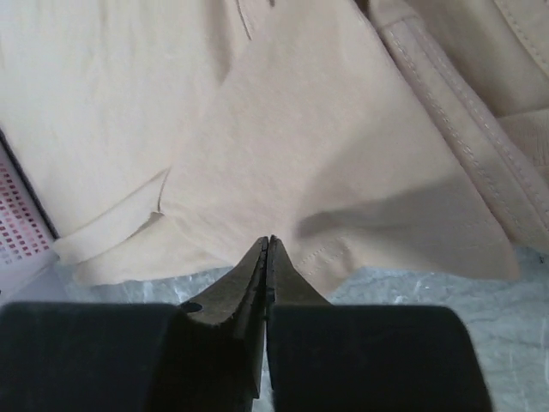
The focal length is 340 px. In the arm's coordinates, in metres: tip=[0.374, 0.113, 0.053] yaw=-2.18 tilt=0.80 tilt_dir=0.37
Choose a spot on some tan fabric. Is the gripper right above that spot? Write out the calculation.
Tan fabric: at (305, 122)
Where the gripper would land: (293, 231)
Error right in the picture: about -0.007 m (measured parallel to the ground, though from here the point appears right of the landing spot)
Error up in the picture: about 0.047 m
Picture right, in the arm's axes = (cos(yaw), sin(yaw)) = (cos(-2.18), sin(-2.18)) = (-0.572, -0.820)
Picture up, in the arm's axes = (-sin(yaw), cos(yaw)) = (0.820, -0.572)
Move = error right * picture right + error up * picture up = -0.007 * (-0.572, -0.820) + 0.047 * (0.820, -0.572) = (0.043, -0.021) m
Target = tip + move = (0.374, 0.113) + (0.043, -0.021) = (0.417, 0.092) m
Length of the move = sqrt(0.043^2 + (-0.021)^2) = 0.048 m
Lined up (within 0.02 m)? 0.048 >= 0.02, so no
